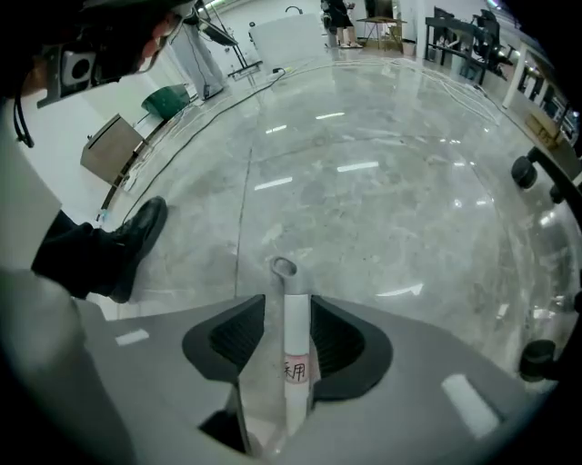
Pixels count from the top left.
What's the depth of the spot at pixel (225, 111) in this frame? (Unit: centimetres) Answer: Depth: 45.8 centimetres.
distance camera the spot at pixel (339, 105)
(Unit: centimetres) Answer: 27.3 centimetres, roughly.
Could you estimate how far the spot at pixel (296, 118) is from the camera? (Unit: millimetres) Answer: The spot at pixel (296, 118) sits about 295 millimetres away.
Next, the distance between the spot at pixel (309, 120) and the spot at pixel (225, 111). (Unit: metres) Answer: I'd say 0.456 metres.
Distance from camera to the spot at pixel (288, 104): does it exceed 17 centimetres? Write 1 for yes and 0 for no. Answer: 1
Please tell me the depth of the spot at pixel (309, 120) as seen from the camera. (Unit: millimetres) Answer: I'd say 278 millimetres.
